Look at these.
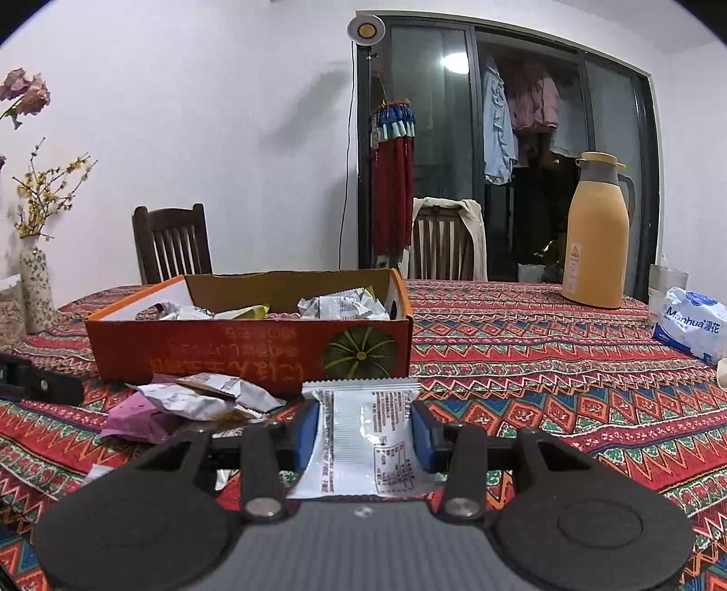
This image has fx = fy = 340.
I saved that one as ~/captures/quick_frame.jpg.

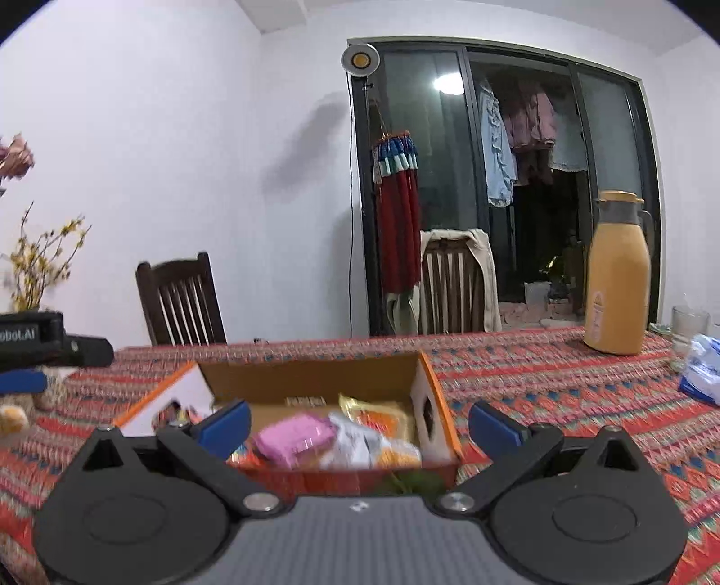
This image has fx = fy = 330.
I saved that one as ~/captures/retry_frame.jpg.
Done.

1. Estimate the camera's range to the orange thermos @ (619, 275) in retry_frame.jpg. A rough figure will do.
about 48 centimeters
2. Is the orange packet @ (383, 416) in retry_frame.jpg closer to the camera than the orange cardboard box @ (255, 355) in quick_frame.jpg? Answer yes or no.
no
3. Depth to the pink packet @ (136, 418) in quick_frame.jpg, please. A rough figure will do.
about 20 centimeters
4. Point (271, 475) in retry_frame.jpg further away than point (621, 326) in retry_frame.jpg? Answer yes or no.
no
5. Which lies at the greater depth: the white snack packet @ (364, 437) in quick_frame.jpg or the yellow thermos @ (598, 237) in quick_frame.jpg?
the yellow thermos
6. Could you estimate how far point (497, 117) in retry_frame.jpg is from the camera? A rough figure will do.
about 217 centimeters
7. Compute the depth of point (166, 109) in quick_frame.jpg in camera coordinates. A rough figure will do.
about 88 centimeters
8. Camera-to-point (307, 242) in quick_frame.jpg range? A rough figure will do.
about 197 centimeters
